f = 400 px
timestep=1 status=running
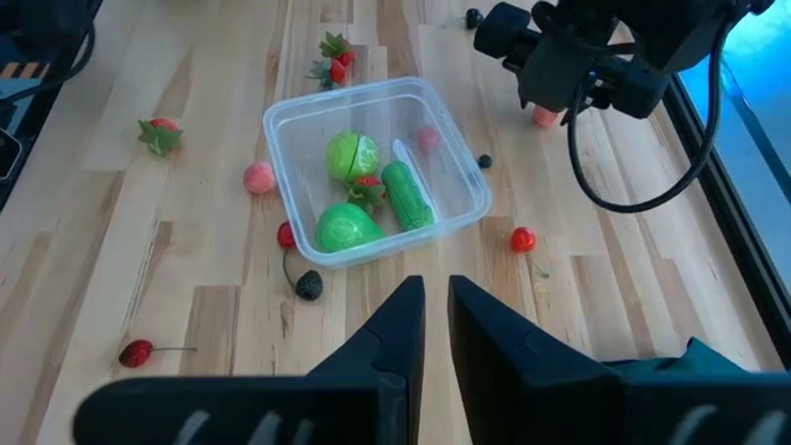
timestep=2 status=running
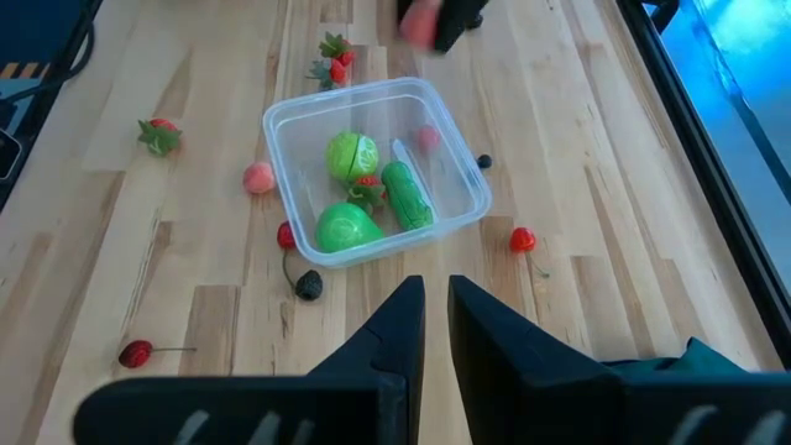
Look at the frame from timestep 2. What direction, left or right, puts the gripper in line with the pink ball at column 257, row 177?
Left, that's it.

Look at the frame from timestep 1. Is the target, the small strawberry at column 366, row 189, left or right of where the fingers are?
The answer is left.

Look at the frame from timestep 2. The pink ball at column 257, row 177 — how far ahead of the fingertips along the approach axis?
Approximately 287 mm.

